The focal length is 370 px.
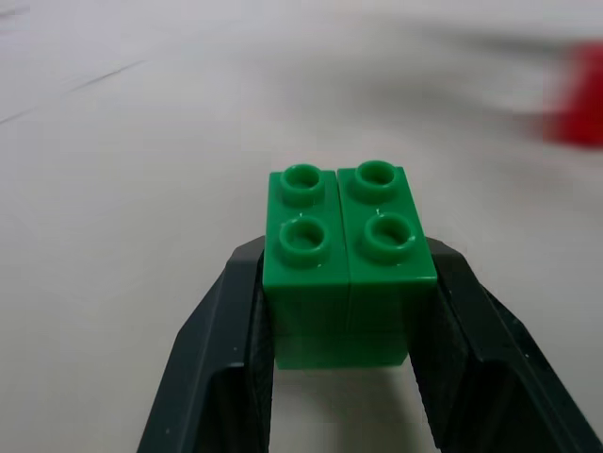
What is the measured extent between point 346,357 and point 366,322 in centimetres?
1.5

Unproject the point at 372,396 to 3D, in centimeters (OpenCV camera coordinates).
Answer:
(1.7, 4.0, 8.7)

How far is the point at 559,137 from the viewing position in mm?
183

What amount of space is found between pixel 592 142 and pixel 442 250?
0.144 meters

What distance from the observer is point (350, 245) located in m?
0.072

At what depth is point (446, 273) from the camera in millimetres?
72

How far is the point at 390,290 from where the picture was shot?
2.69 inches

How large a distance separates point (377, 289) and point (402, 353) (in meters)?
0.027

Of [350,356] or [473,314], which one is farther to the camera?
[350,356]

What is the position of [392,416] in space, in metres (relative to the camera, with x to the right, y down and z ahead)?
(0.021, 0.043, 0.084)

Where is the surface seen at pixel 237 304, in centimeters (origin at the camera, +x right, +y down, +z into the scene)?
(-1.1, 1.4, 6.7)

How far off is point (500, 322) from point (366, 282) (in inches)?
0.91

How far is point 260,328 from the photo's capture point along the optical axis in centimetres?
6.6

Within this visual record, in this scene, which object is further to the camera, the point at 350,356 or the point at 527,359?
the point at 350,356

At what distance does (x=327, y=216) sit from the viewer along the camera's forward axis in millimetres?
78

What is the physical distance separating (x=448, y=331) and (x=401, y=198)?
0.030 metres

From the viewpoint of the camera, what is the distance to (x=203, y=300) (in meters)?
0.070

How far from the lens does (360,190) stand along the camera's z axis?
80mm

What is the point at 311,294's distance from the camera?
69 millimetres
